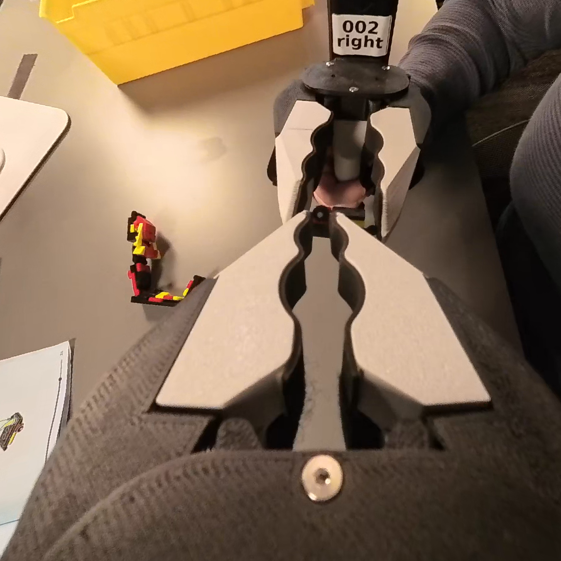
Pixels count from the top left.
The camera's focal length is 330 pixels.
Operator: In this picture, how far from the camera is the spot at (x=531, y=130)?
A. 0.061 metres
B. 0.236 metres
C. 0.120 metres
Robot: B. 0.236 metres
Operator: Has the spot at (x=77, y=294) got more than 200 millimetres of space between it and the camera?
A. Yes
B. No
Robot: A. Yes
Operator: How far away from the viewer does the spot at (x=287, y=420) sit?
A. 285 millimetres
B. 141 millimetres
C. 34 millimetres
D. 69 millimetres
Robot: A. 285 millimetres
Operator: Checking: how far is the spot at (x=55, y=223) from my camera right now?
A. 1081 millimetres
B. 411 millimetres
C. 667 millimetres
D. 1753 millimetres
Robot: B. 411 millimetres
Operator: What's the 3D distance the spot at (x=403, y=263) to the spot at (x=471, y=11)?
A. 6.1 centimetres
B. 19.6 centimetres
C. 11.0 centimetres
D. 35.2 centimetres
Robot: D. 35.2 centimetres
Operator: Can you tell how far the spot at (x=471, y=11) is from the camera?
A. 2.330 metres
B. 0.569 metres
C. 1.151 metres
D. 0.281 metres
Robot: D. 0.281 metres
